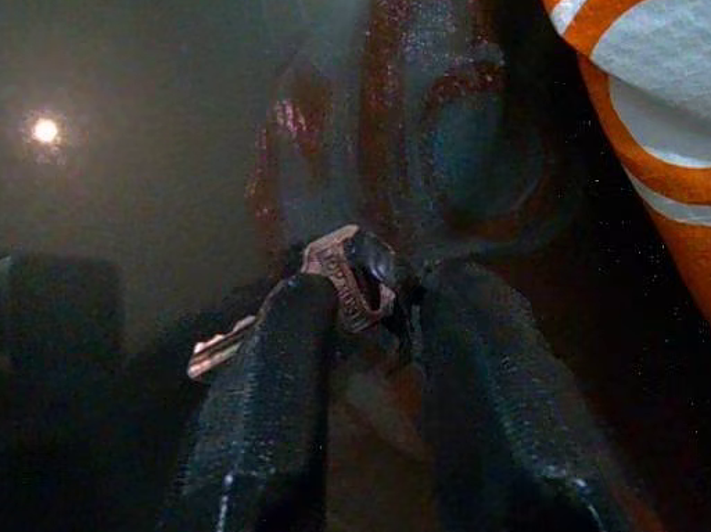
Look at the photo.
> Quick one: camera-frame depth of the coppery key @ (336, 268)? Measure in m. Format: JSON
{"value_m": 0.103}
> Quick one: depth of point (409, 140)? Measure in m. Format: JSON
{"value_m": 0.138}
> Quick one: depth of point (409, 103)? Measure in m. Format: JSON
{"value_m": 0.139}
